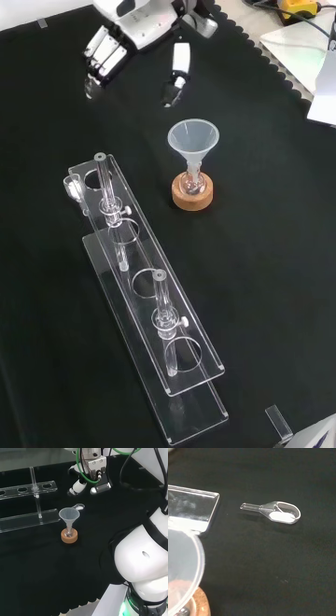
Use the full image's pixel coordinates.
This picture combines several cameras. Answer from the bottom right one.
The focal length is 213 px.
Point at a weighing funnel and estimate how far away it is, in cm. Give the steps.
Position in the image: (275, 513)
Opposite edges: (241, 505), (300, 515)
Apparent size = sqrt((300 - 241)**2 + (515 - 505)**2) = 60 px
True size ~ 10.8 cm
Distance = focal length * true size / apparent size = 213 * 10.8 / 60 = 38.3 cm
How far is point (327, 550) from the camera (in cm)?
34.9
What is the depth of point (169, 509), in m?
0.391
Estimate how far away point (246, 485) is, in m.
0.441
